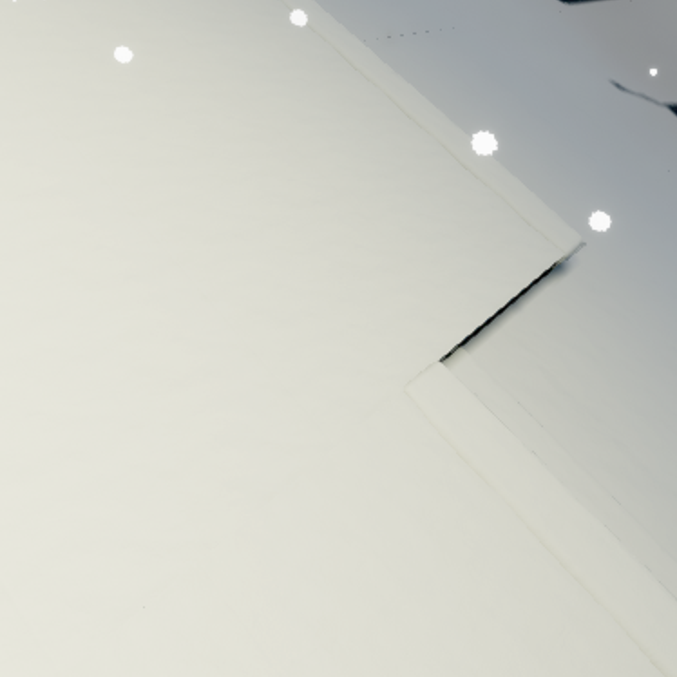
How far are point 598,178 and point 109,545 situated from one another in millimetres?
5426

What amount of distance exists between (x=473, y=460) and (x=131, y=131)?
2.71 meters

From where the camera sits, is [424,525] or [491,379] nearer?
[424,525]

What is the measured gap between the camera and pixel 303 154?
3851 mm

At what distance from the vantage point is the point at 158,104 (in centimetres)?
366

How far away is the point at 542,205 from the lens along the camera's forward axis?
14.6 ft

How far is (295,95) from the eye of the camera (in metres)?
4.22

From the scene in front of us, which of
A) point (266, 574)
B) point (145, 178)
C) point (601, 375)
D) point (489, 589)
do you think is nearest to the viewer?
point (266, 574)

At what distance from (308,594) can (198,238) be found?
1.85 m

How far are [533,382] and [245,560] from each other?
2190 millimetres

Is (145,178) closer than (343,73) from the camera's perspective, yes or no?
Yes

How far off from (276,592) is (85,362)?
4.03 ft

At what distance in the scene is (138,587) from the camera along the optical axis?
2218 millimetres

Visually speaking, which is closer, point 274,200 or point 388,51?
point 274,200

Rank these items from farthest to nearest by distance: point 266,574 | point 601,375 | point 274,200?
point 601,375, point 274,200, point 266,574

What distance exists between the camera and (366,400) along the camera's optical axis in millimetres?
2935

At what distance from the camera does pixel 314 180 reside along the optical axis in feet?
12.3

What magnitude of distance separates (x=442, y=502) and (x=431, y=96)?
4.14 meters

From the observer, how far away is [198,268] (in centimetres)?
305

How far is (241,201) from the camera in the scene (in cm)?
342

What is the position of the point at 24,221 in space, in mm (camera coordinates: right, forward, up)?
(-1499, 2882, 578)

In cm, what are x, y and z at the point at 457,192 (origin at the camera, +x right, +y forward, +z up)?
(89, 418, 110)

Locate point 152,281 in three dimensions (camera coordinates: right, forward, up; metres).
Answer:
(-0.90, 2.93, 0.30)
